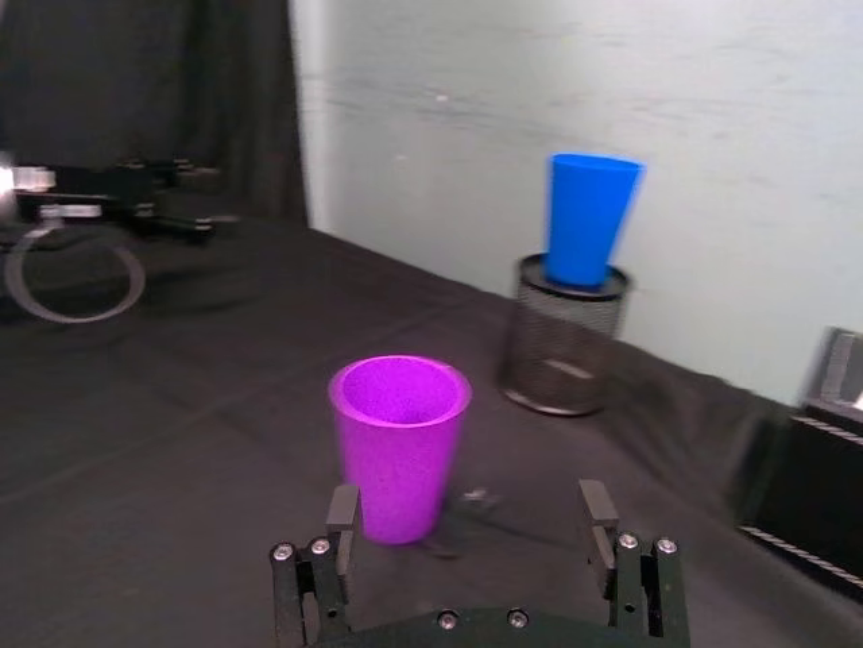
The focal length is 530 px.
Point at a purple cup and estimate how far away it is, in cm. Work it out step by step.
Location: (399, 405)
Edges: (393, 355), (426, 534)
Span in the image = √((426 - 393)² + (534 - 355)²) = 182 px
Real span ≈ 9.5 cm
Distance = focal length × real span / span in the image = 530 × 9.5 / 182 = 27.7 cm
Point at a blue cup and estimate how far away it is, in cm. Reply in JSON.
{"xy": [591, 185], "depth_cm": 33.6}
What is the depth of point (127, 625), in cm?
22.2
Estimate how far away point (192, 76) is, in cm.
89.7
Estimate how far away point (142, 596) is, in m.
0.23
